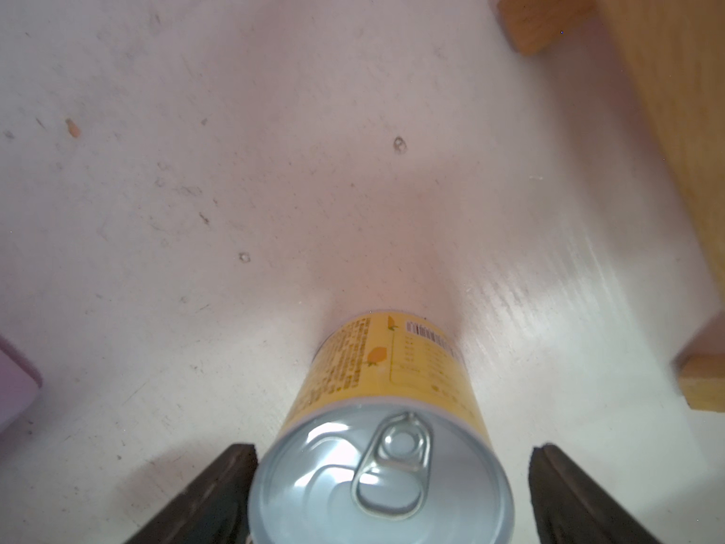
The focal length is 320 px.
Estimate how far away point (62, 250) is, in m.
0.14
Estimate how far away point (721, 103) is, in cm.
6.6
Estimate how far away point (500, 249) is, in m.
0.13
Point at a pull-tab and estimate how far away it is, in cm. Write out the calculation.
Position in the image: (394, 467)
Opposite edges: (363, 455), (428, 473)
Size in pixels = sqrt((428 - 363)^2 + (473 - 455)^2) = 67 px
Actual size ≈ 1.9 cm
Depth = focal length * actual size / size in pixels = 320 * 1.9 / 67 = 9.1 cm
